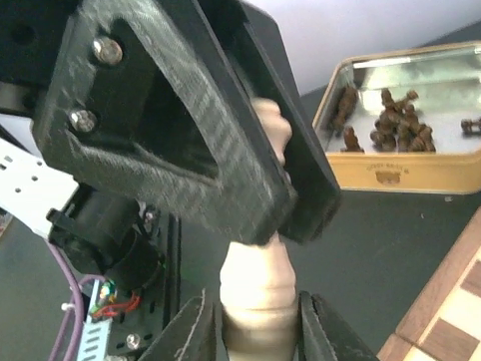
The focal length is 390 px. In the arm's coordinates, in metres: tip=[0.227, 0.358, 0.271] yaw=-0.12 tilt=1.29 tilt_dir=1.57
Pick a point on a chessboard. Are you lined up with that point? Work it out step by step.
Chessboard: pixel (479, 345)
Spot straight below the gripper: (256, 315)
Offset right in the picture ≈ 0.079 m
Offset up in the picture ≈ 0.074 m (measured in the arm's xy plane; from this camera angle, the point appears below the landing spot)
Picture right, in the arm's axes = (cos(yaw), sin(yaw)) = (cos(-0.12), sin(-0.12)) = (0.993, -0.120)
Picture up, in the arm's axes = (-sin(yaw), cos(yaw)) = (0.120, 0.993)
Move = offset right × picture right + offset up × picture up = 0.079 × (0.993, -0.120) + 0.074 × (0.120, 0.993) = (0.087, 0.064) m
New position = tip + move = (0.227, 0.358) + (0.087, 0.064) = (0.314, 0.422) m
Length of the move = √(0.087² + 0.064²) = 0.108 m
Lined up (within 0.02 m)? 0.108 ≥ 0.02, so no
